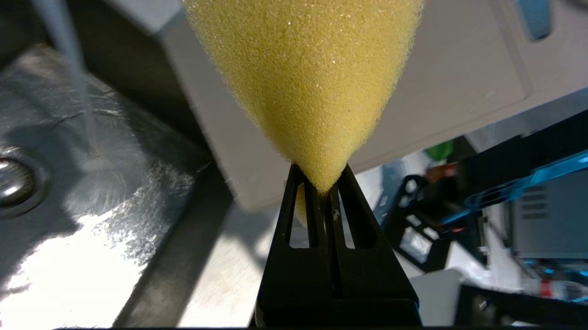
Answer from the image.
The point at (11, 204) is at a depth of 466mm.
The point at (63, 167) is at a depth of 516mm.
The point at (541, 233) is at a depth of 1045mm.
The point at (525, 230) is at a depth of 1087mm.
